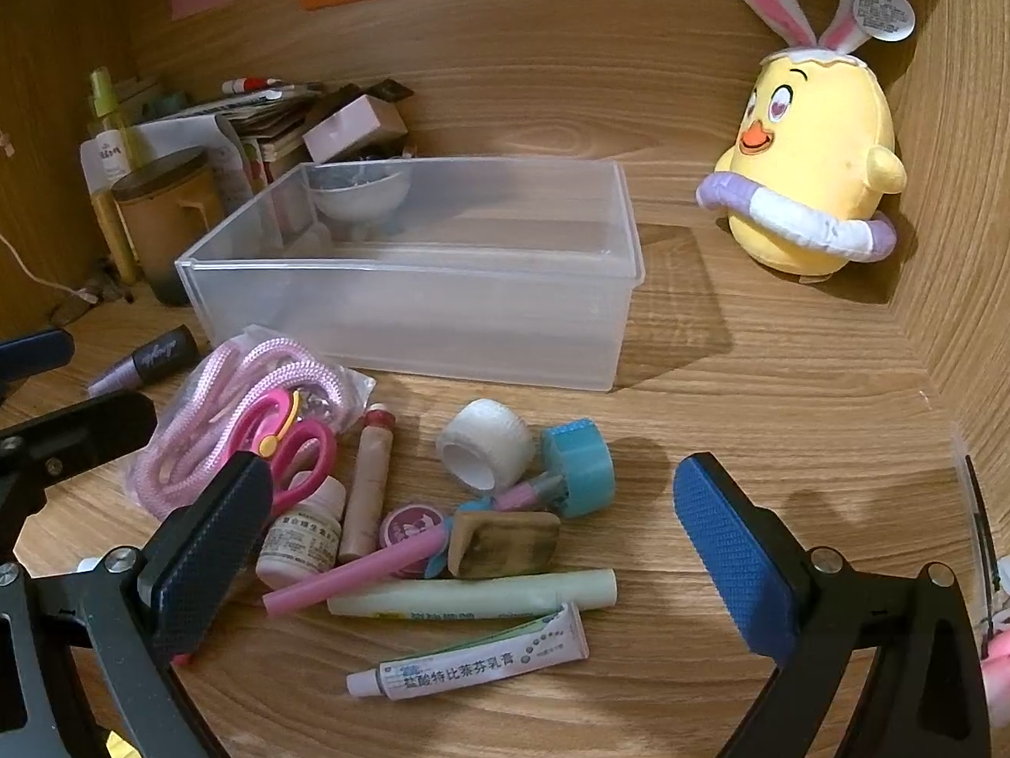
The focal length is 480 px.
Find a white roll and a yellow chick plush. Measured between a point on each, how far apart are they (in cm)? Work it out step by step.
White roll: at (486, 448), depth ≈ 17.9 cm
Yellow chick plush: at (800, 181), depth ≈ 24.6 cm
Gap in the image plane ≈ 25.0 cm
Depth gap = 24.6 − 17.9 = 6.7 cm
Distance = √(gap in the image plane² + depth gap²) = √(25.0² + 6.7²) = 25.9 cm
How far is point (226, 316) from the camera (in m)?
0.266
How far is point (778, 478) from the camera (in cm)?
18.5
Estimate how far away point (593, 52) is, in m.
0.361
